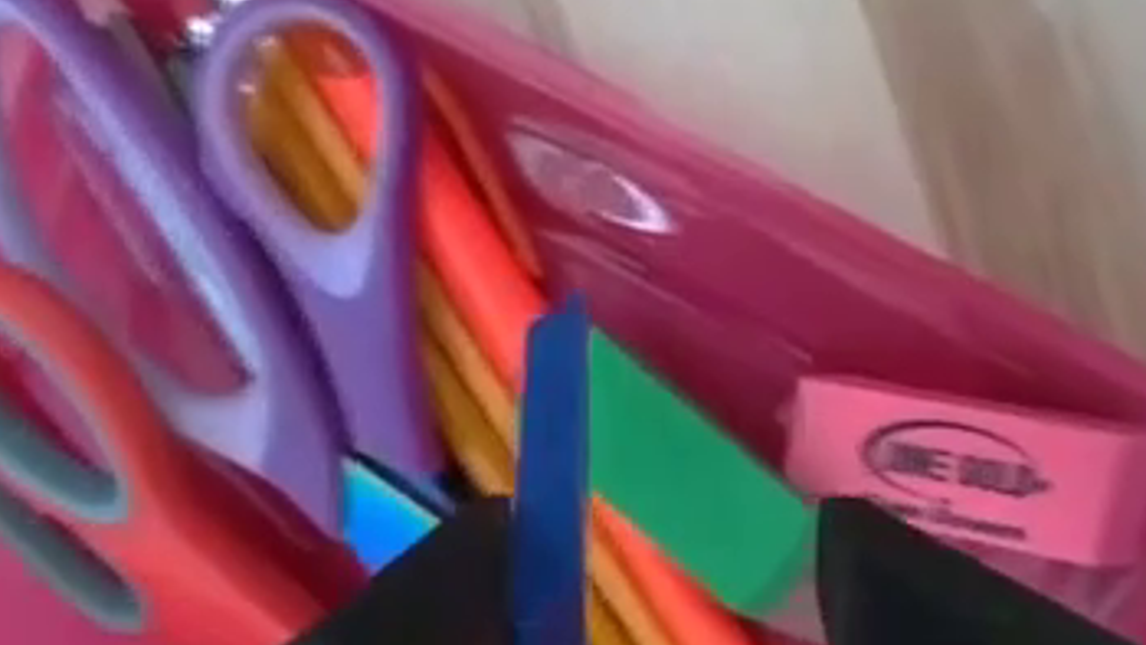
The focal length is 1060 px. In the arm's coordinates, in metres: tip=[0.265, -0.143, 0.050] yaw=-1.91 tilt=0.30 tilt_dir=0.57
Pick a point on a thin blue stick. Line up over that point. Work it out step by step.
Thin blue stick: at (554, 502)
Where the gripper would land: (721, 450)
Gap right in the picture ≈ -0.010 m
Gap up in the picture ≈ 0.007 m, after correcting for the viewing angle (in raw pixels, the point is below the landing spot)
Picture right, in the arm's axes = (cos(yaw), sin(yaw)) = (cos(-1.91), sin(-1.91)) = (-0.333, -0.943)
Picture up, in the arm's axes = (-sin(yaw), cos(yaw)) = (0.943, -0.333)
Move = gap right × picture right + gap up × picture up = -0.010 × (-0.333, -0.943) + 0.007 × (0.943, -0.333) = (0.010, 0.007) m
Goal = tip + move = (0.265, -0.143) + (0.010, 0.007) = (0.275, -0.136) m
Length of the move = √(0.010² + 0.007²) = 0.012 m
Lined up before moving (within 0.02 m)? 0.012 < 0.02, so yes
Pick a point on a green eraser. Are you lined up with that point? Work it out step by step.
Green eraser: at (702, 479)
Where the gripper would land: (721, 450)
Gap right in the picture ≈ -0.002 m
Gap up in the picture ≈ -0.005 m
Picture right, in the arm's axes = (cos(yaw), sin(yaw)) = (cos(-1.91), sin(-1.91)) = (-0.333, -0.943)
Picture up, in the arm's axes = (-sin(yaw), cos(yaw)) = (0.943, -0.333)
Move = gap right × picture right + gap up × picture up = -0.002 × (-0.333, -0.943) + (-0.005) × (0.943, -0.333) = (-0.004, 0.004) m
Goal = tip + move = (0.265, -0.143) + (-0.004, 0.004) = (0.261, -0.139) m
Length of the move = √((-0.004)² + 0.004²) = 0.006 m
Lined up (within 0.02 m)? 0.006 < 0.02, so yes
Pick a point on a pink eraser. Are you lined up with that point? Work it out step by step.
Pink eraser: at (964, 460)
Where the gripper would land: (721, 450)
Gap right in the picture ≈ 0.034 m
Gap up in the picture ≈ -0.002 m
Picture right, in the arm's axes = (cos(yaw), sin(yaw)) = (cos(-1.91), sin(-1.91)) = (-0.333, -0.943)
Picture up, in the arm's axes = (-sin(yaw), cos(yaw)) = (0.943, -0.333)
Move = gap right × picture right + gap up × picture up = 0.034 × (-0.333, -0.943) + (-0.002) × (0.943, -0.333) = (-0.013, -0.031) m
Goal = tip + move = (0.265, -0.143) + (-0.013, -0.031) = (0.252, -0.174) m
Length of the move = √((-0.013)² + (-0.031)²) = 0.034 m
Lined up (within 0.02 m)? 0.034 ≥ 0.02, so no
